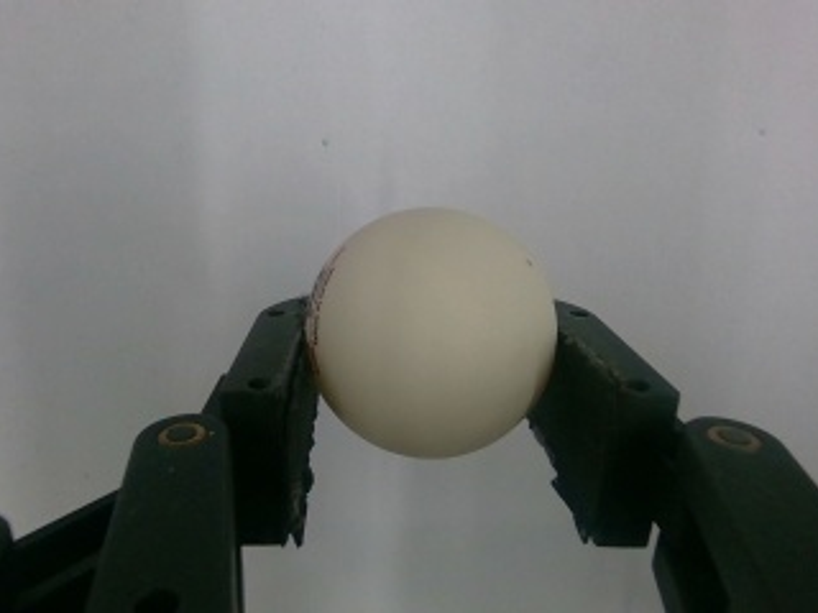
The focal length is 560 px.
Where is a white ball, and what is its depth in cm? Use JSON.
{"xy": [430, 323], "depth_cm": 6.9}
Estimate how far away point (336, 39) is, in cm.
15.2
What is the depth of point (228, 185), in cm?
16.0
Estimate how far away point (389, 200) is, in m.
0.162
